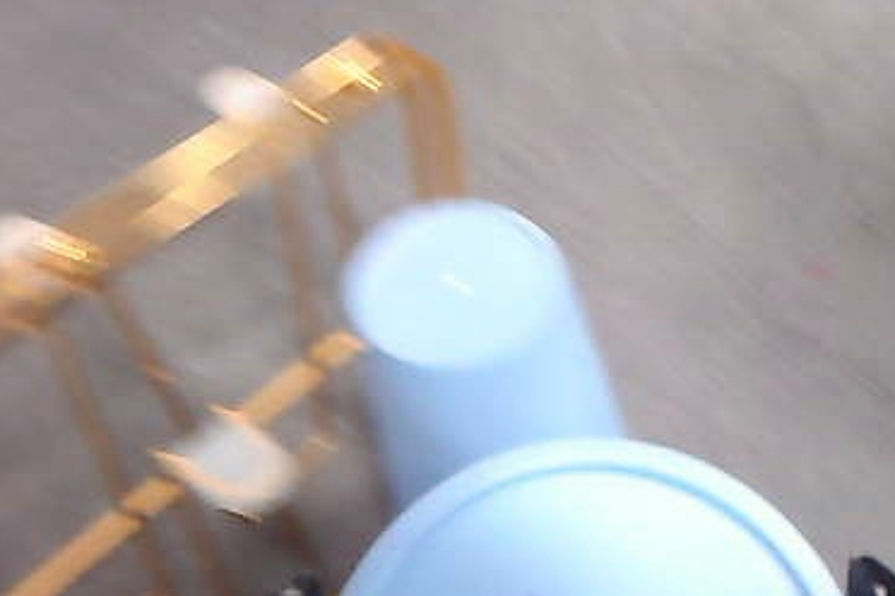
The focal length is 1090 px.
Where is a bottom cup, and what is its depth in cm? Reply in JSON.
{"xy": [475, 325], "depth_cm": 28.1}
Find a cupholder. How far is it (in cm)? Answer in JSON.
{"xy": [114, 219], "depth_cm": 25.6}
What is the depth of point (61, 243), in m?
0.252
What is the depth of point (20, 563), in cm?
39.2
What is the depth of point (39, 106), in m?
0.549
